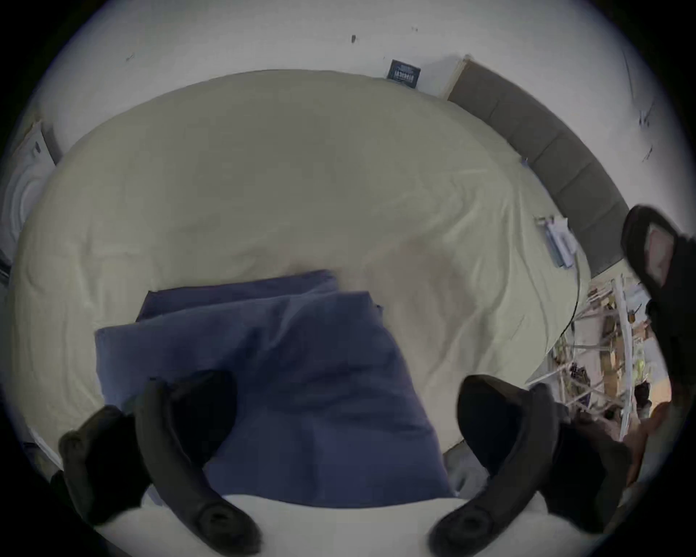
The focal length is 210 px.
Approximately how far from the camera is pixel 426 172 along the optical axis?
28.1 centimetres

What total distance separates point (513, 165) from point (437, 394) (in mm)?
736

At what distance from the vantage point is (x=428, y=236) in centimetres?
22.3

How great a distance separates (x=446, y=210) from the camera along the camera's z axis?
0.253 meters

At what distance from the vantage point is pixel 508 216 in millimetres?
313

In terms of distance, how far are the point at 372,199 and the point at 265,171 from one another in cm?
12.7

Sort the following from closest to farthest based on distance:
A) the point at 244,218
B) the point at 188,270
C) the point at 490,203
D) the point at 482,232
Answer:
the point at 188,270
the point at 244,218
the point at 482,232
the point at 490,203

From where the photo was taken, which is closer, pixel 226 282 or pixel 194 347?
pixel 194 347

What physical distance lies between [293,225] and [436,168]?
0.269 m

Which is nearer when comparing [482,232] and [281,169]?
[281,169]

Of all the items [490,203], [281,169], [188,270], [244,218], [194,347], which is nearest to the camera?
[194,347]

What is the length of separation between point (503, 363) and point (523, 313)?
3.67 inches

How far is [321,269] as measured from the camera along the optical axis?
171 millimetres

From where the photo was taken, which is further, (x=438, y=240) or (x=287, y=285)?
(x=438, y=240)

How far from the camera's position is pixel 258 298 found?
0.145m

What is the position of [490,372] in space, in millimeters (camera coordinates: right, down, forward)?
(166, 109, 187)

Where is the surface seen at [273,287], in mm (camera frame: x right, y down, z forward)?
(-58, 6, 153)

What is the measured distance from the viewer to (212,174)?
0.183 m

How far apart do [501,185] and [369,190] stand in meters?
0.380

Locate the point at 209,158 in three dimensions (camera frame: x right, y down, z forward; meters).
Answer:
(-0.177, -0.154, 0.193)

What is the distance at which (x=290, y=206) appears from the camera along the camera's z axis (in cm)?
19.0

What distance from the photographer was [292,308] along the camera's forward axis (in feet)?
0.491

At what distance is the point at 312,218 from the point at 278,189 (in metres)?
0.053
